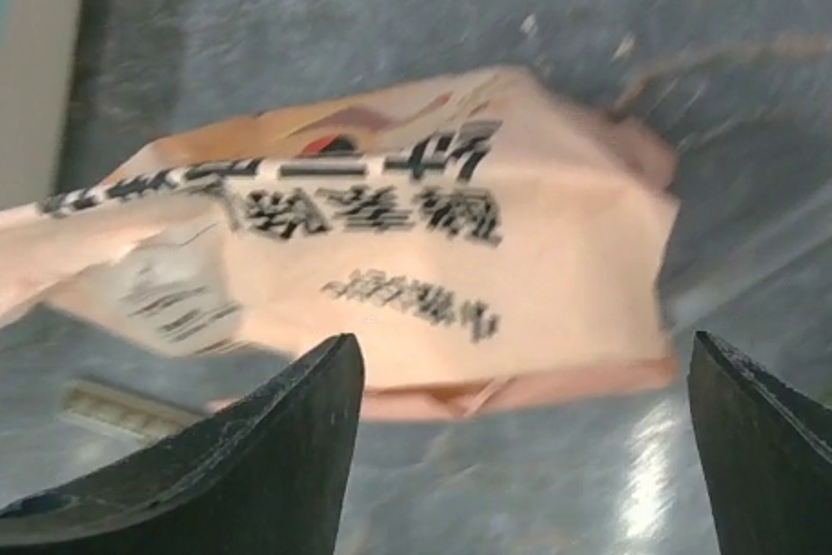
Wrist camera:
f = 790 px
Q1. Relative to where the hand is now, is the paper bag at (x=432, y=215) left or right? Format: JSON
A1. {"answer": "left"}

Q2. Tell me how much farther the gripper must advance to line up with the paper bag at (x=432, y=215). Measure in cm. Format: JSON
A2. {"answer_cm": 6.7}

